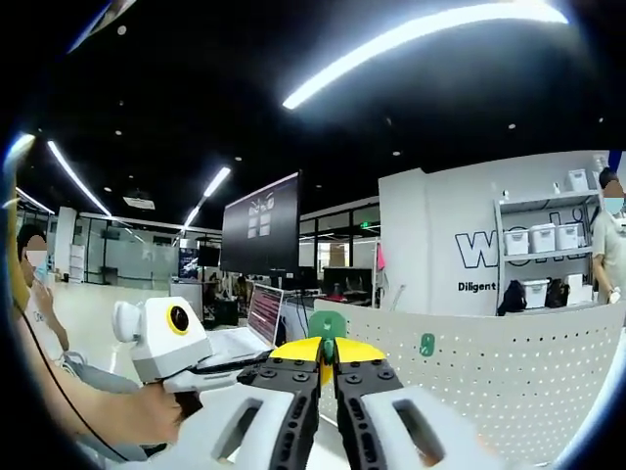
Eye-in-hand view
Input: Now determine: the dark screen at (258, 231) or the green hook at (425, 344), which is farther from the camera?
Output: The dark screen
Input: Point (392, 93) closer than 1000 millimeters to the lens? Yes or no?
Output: No
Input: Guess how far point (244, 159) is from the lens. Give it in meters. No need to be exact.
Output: 2.58 meters
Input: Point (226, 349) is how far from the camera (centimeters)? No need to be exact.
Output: 67 centimeters
